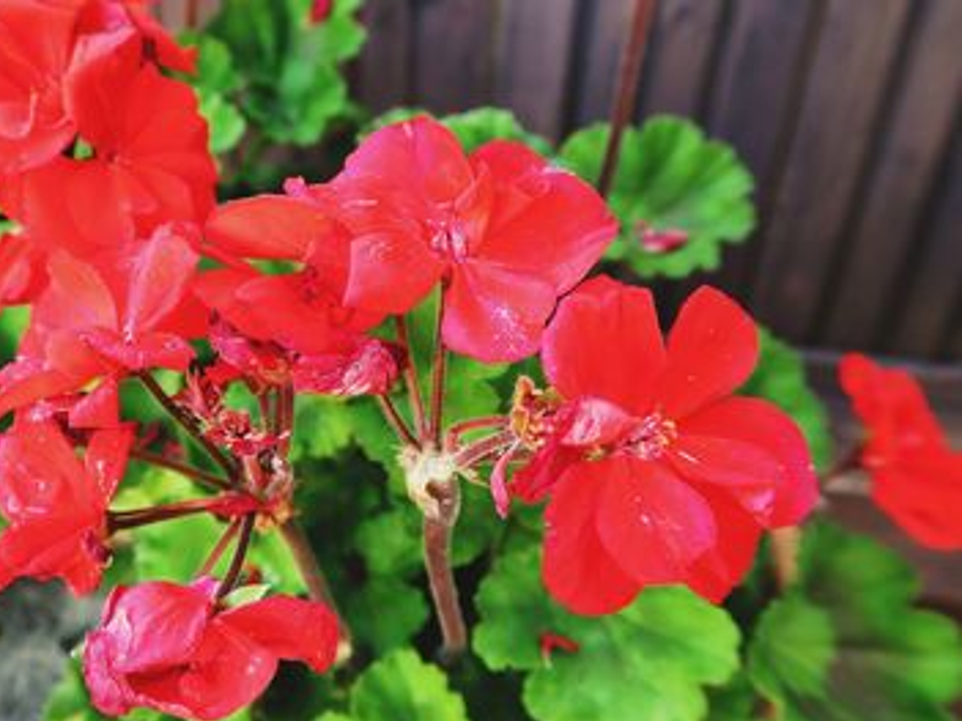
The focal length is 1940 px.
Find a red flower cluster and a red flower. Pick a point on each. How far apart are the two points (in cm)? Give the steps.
Red flower cluster: pixel (415, 245), depth: about 28.6 cm
Red flower: pixel (656, 450), depth: about 28.7 cm
Difference across the image: about 4.7 cm
Depth difference = 28.7 - 28.6 = 0.1 cm
Total distance = sqrt(difference across the image^2 + depth difference^2) = sqrt(4.7^2 + 0.1^2) = 4.7 cm
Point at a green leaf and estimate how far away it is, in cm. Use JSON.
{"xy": [609, 659], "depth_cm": 39.5}
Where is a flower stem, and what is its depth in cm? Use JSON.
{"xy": [442, 566], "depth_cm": 34.3}
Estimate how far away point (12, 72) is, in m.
0.332
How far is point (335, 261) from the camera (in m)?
0.287
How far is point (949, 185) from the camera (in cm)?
55.6
